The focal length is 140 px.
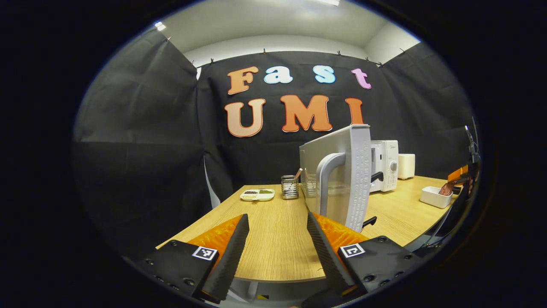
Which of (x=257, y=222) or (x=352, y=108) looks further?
(x=352, y=108)

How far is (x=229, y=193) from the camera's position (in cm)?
106.4

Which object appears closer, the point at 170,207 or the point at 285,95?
the point at 170,207

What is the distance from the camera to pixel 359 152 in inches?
5.11

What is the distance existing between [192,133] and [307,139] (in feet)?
2.755

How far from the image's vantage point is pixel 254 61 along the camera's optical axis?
0.984m

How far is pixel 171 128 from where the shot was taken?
0.663m

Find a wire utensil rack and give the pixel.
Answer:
[289,187]

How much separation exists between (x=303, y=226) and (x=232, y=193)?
875 mm

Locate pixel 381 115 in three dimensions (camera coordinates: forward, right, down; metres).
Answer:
(0.835, 0.915, -0.387)

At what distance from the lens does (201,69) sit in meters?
1.000

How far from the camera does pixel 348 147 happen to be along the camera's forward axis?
139 mm

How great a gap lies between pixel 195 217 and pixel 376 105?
1.704m

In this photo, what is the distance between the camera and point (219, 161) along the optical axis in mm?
1027

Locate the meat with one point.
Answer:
(446, 188)

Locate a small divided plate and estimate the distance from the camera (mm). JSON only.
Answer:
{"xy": [257, 194], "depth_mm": 628}

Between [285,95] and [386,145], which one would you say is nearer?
[386,145]

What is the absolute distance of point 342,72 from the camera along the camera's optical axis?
2.918 feet

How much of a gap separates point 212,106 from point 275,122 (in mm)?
570

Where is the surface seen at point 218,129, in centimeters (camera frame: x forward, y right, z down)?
(101.5, -43.4, -23.5)
